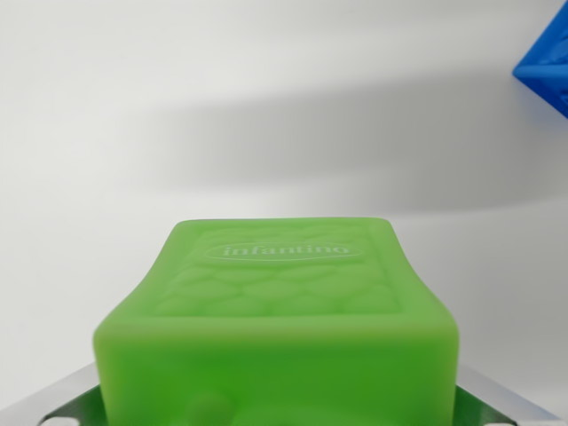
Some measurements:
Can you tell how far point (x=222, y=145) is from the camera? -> 9.4 in
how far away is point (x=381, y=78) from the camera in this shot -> 9.0 in
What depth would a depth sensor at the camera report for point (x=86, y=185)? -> 9.7 in
